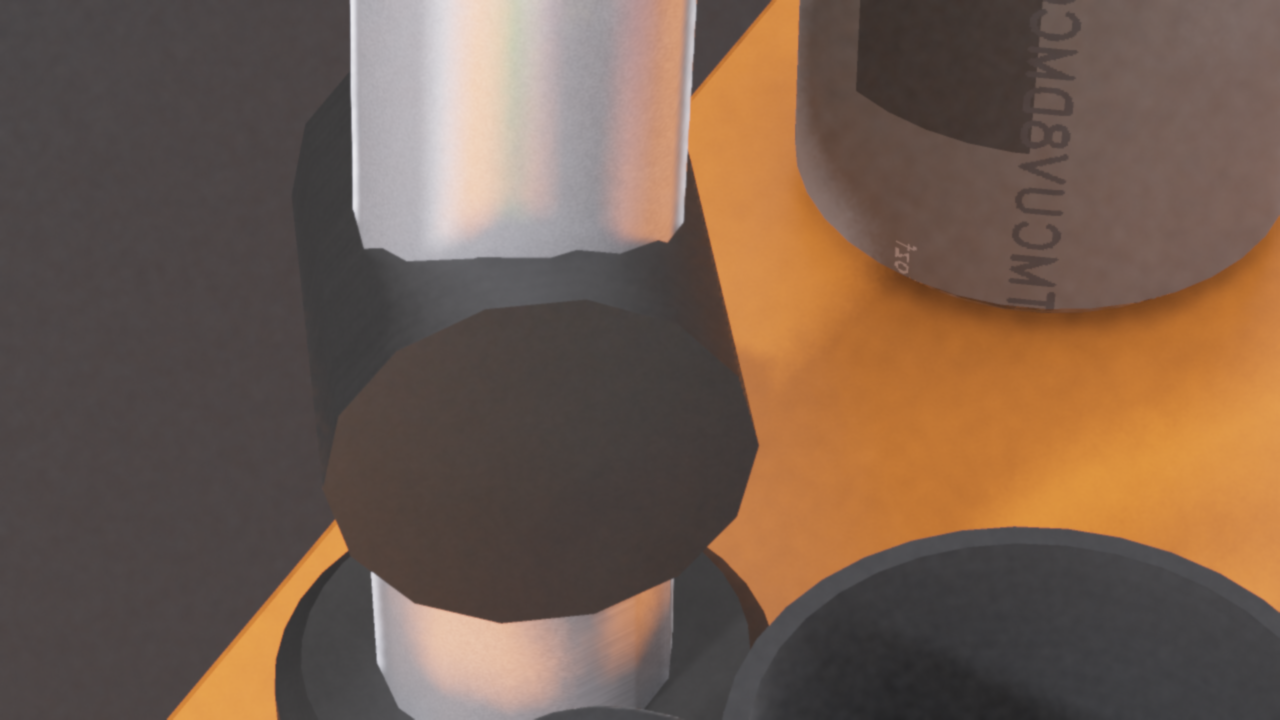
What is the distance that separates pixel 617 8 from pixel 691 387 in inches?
2.04

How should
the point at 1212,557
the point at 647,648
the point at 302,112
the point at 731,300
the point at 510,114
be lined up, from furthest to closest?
the point at 302,112 > the point at 731,300 > the point at 1212,557 > the point at 647,648 > the point at 510,114

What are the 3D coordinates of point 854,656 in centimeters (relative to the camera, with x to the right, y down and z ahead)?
(2.6, 3.6, 45.1)

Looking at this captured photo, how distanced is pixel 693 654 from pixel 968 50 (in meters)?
0.124

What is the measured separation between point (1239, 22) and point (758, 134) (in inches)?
4.20

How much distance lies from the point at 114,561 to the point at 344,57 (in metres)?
0.139

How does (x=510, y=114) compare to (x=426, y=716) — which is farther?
(x=426, y=716)

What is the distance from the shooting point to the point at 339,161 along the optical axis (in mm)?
480

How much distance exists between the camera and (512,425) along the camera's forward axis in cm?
45.5

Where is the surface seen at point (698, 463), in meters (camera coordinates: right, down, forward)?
(0.007, 0.013, 0.464)

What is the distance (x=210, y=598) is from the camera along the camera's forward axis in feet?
3.152

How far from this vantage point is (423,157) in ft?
1.456

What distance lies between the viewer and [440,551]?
0.467m

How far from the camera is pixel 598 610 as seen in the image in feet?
1.569

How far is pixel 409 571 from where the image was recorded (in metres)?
0.469

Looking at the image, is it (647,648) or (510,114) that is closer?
(510,114)

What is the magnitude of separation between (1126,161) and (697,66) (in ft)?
1.840

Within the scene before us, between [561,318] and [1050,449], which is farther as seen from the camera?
[1050,449]

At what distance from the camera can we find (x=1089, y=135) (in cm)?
59.9

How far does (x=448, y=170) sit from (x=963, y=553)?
0.254ft

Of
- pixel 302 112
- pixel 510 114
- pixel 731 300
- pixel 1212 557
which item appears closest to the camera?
pixel 510 114

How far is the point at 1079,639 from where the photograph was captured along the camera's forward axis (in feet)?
1.501

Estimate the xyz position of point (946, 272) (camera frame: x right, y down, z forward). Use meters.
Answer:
(0.051, -0.015, 0.623)
